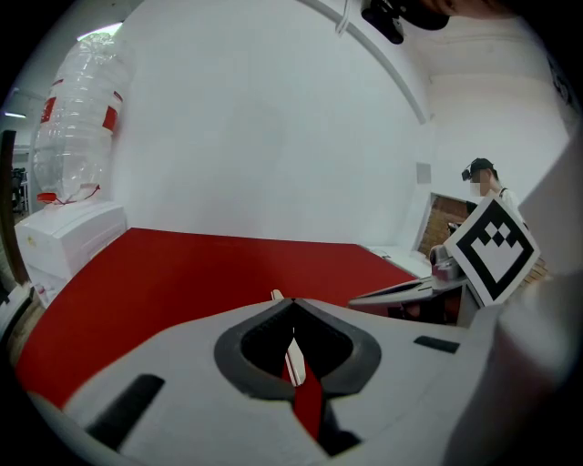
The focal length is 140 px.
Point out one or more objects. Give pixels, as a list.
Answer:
- clip (275, 296)

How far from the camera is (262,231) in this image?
0.565 meters

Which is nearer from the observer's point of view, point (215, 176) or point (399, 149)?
point (215, 176)

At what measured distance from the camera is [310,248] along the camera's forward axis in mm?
611

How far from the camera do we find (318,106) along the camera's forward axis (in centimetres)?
48.2

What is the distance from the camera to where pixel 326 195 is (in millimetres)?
656

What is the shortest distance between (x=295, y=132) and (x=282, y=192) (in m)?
0.257

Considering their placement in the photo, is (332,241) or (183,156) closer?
(183,156)

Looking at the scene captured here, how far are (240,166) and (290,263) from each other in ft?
1.249

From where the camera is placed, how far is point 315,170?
0.586 m

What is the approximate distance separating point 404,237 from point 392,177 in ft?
2.649

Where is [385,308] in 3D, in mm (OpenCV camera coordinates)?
(88, 73, 105)

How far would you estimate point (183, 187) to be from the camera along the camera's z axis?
38.0 centimetres

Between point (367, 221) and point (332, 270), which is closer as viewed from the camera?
point (332, 270)

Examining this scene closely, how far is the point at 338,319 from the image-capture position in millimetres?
66

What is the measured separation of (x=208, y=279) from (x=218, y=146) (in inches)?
16.59

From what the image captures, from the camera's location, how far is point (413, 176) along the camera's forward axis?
108.4cm

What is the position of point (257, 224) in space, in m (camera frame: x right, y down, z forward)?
(-0.142, -0.032, 0.546)
